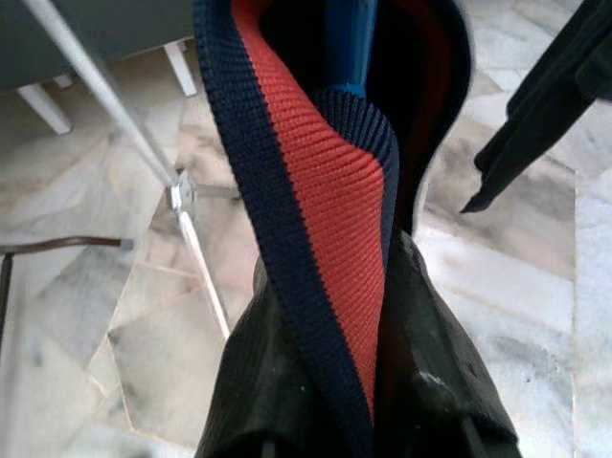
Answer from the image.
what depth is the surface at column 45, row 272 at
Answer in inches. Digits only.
36.0

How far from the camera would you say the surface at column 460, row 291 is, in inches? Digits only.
30.7

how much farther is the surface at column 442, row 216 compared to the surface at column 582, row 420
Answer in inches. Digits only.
9.3

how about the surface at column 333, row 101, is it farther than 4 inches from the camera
no

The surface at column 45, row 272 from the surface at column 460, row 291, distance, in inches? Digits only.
36.9

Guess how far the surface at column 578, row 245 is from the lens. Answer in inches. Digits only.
31.8

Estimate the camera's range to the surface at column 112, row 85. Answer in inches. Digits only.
17.0

